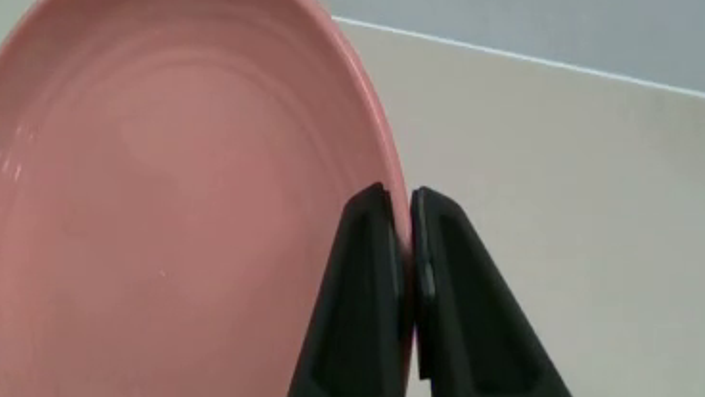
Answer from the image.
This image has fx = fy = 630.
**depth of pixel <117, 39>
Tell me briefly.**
Estimated at 172 millimetres.

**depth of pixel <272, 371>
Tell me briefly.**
Estimated at 150 millimetres.

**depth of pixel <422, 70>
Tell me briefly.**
Estimated at 697 millimetres.

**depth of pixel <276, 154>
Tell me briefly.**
Estimated at 153 millimetres.

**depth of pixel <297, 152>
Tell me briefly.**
Estimated at 148 millimetres.

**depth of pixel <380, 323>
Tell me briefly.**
Estimated at 90 millimetres.

